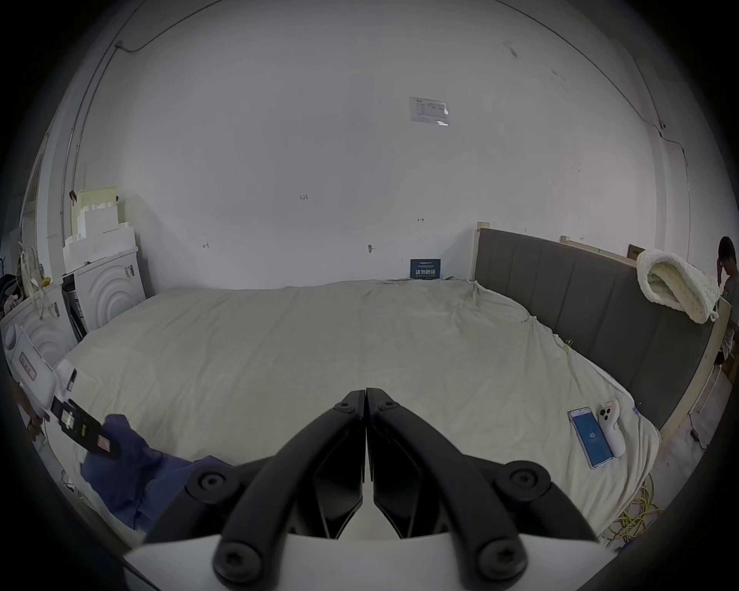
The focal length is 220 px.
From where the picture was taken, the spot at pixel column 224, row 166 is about 35.6 inches away.
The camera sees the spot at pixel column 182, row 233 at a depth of 39.6 inches.
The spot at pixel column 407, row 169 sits 39.7 inches from the camera.
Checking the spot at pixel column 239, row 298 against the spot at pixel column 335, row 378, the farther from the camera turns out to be the spot at pixel column 239, row 298.
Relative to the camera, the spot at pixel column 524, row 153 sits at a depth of 38.1 inches.
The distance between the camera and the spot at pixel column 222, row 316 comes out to 29.7 inches.
